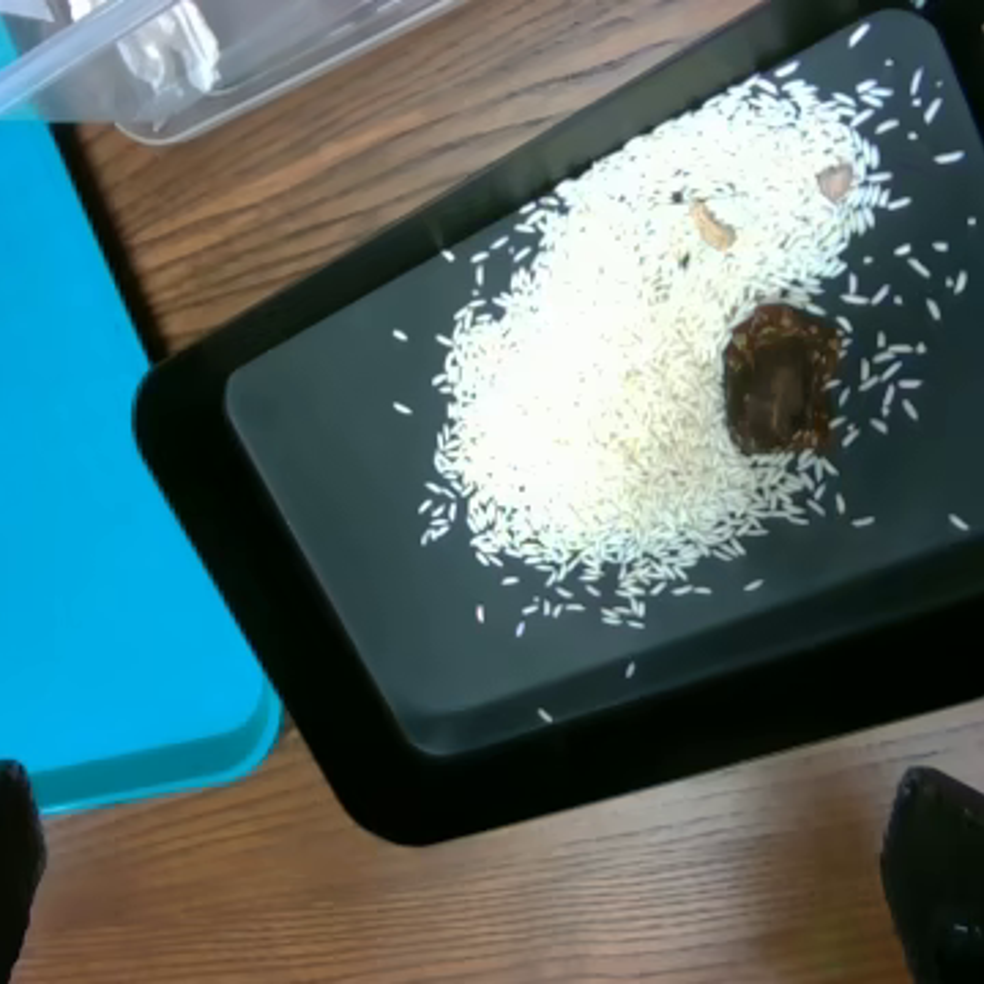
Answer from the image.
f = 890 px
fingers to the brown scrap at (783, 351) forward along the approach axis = 16.7 cm
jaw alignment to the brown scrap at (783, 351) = right by 8.9 cm and up by 0.4 cm
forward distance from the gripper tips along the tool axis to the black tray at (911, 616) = 16.1 cm
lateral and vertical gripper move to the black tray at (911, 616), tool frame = right by 13.9 cm and down by 7.8 cm
